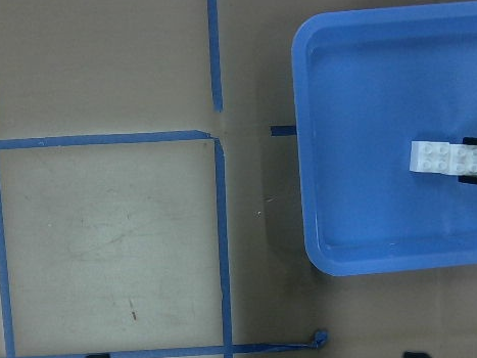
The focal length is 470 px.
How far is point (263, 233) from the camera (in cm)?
51.7
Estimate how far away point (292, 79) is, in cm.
50.2
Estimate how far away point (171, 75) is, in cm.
49.9
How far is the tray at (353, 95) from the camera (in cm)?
47.9
